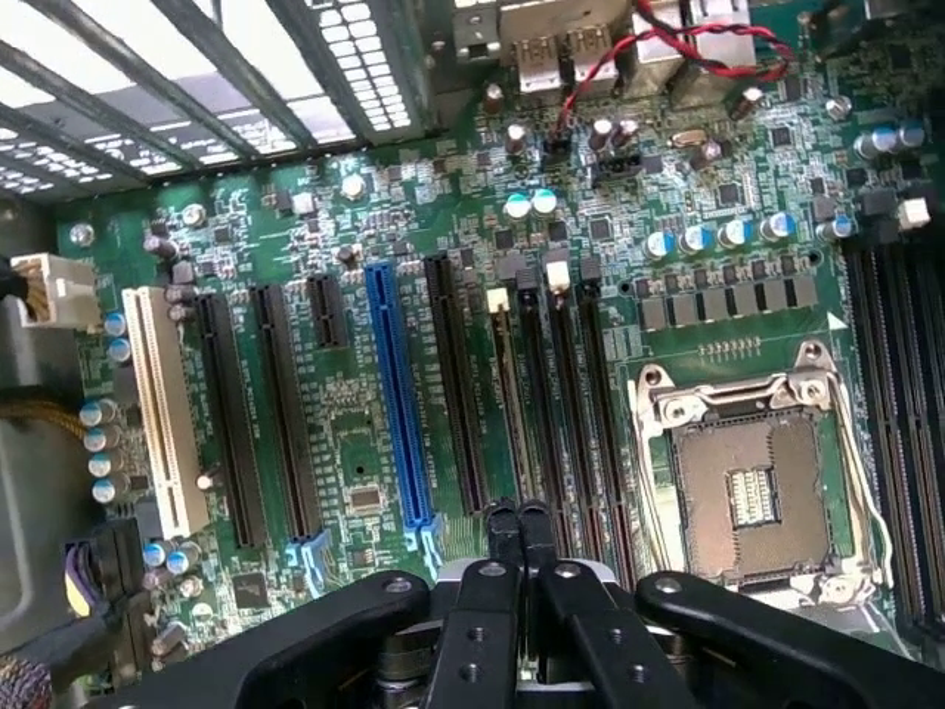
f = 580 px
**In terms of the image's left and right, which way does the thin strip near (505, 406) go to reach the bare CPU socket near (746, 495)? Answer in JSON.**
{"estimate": "right"}

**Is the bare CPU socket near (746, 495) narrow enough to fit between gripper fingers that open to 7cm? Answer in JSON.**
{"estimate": true}

